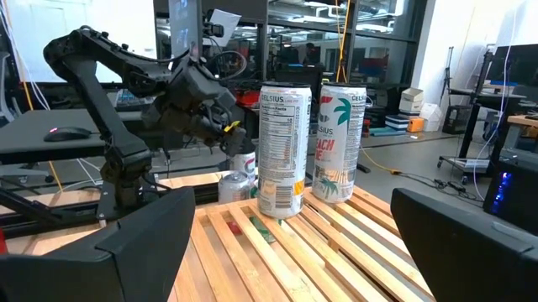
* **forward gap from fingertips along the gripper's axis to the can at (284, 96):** 18.7 cm
